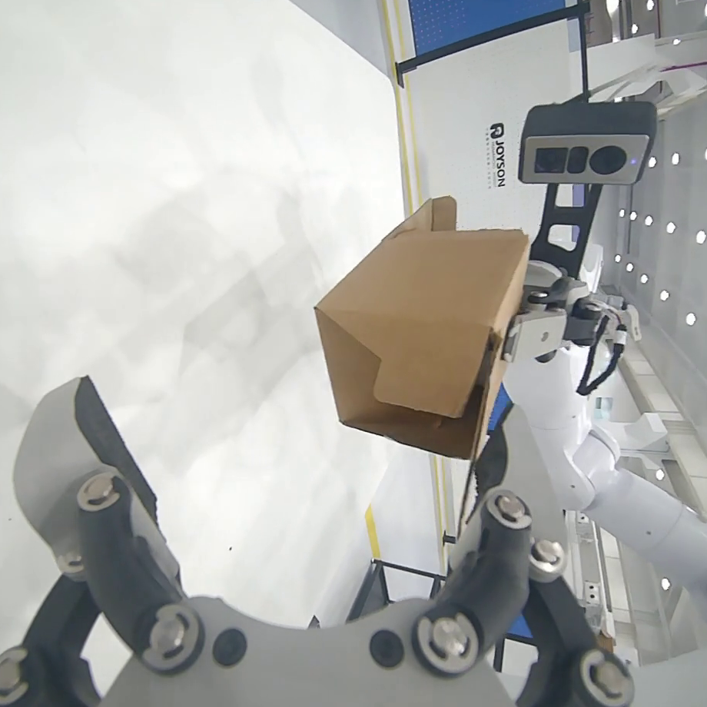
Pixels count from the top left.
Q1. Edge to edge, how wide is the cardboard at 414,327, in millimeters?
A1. 83

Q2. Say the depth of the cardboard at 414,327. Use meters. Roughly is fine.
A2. 0.16

